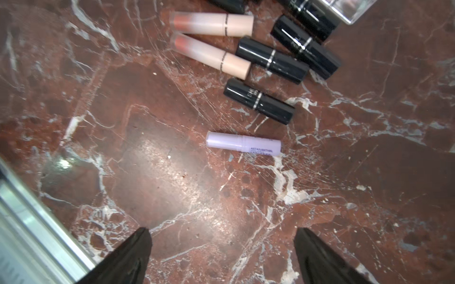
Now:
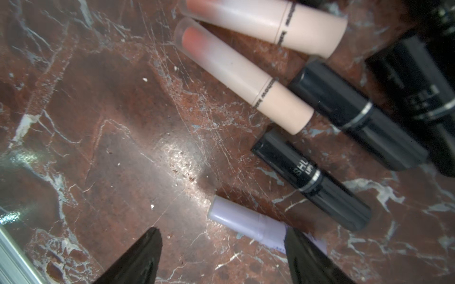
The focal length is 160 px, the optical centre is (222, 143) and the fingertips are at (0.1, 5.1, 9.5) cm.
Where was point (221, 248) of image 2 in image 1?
[220, 172]
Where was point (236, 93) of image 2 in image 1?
[209, 65]
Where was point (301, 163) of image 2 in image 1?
[250, 90]
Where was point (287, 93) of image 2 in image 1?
[235, 56]
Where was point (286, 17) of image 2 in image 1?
[225, 20]
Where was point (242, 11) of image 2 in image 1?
[203, 22]
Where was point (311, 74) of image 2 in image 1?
[243, 43]
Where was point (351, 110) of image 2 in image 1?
[266, 55]
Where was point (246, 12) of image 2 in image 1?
[205, 22]
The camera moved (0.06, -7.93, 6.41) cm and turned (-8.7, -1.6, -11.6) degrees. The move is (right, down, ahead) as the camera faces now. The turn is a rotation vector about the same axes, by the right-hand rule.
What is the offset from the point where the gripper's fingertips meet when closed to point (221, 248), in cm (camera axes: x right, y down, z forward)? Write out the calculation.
Match in image 1: (220, 172)
Lens distortion: small
With the camera's turn undone = (220, 172) rotated by (8.7, 1.6, 11.6) degrees = (221, 147)
Shift in y = 147 - 248 = -101 px
Pixels from centre = 147 - 143 = 4 px
Depth = (focal length × move down - pixels from centre × move ahead) / shift = (160 × (-7.93) - 4 × 6.41) / (-101) = (-1268.8 - 25.64) / (-101) = -1294.44 / (-101) = 12.8 cm
Right of the camera ≈ -0.1 cm
Down from the camera ≈ 7.8 cm
Offset = (right, down, depth) - fingertips = (-0.1, 7.8, 12.8) - (0.1, 5.1, 9.5) = (-0.2, 2.7, 3.3) cm
Would closing now pinch that exact spot? no
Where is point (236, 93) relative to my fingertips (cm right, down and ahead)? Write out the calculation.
Match in image 1: (209, 65)
Lens distortion: small, but non-square pixels can throw off triangulation
Depth ≈ 10.0 cm
Right of the camera ≈ 0.9 cm
Down from the camera ≈ -2.9 cm
Offset = (right, down, depth) - fingertips = (0.9, -2.9, 10.0) - (0.1, 5.1, 9.5) = (0.8, -8.0, 0.5) cm
Would closing now pinch that exact spot? no
